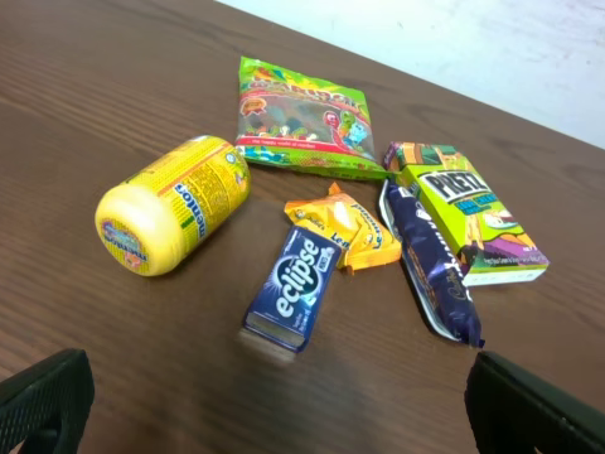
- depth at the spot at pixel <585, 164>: 54cm.
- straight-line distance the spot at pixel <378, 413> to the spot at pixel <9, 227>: 25cm.
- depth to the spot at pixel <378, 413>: 24cm.
